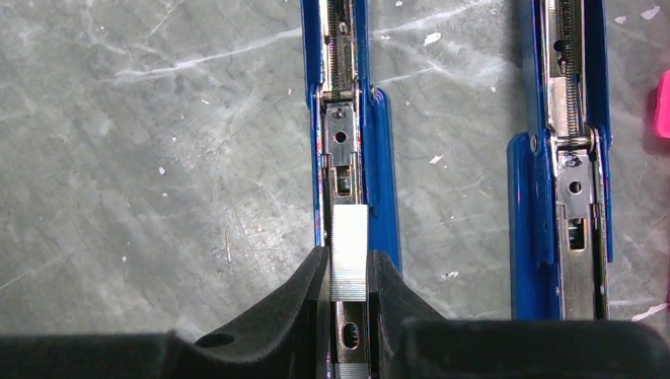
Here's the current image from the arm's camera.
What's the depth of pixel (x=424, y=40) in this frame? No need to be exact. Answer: about 18 cm
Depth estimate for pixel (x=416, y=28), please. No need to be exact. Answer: about 18 cm
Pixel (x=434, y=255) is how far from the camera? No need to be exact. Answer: about 18 cm
